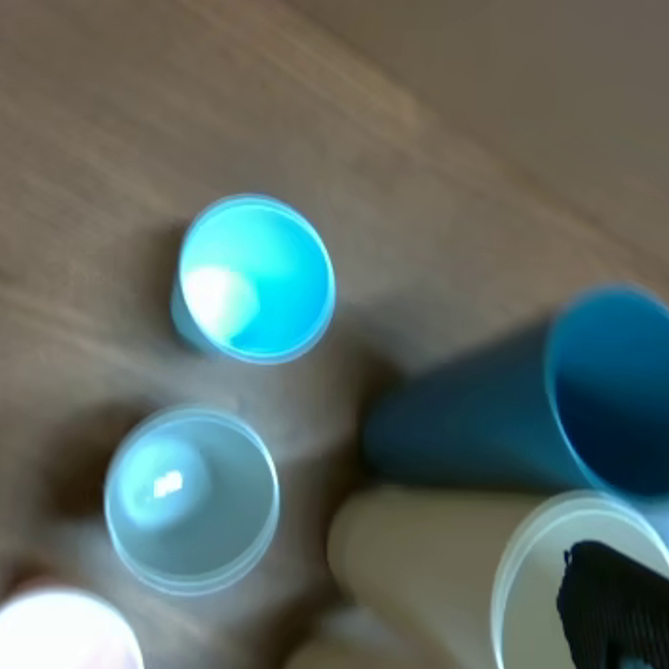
i need the depth for the grey-blue cup located at x=574, y=407
(in metres) -> The grey-blue cup located at x=574, y=407 has a depth from the camera of 0.32 m.
what's the side-to-side gap from the fingers to the grey-blue cup located at x=574, y=407
(in metres) -> Measured sideways from the fingers, the position of the grey-blue cup located at x=574, y=407 is 0.16 m to the right.
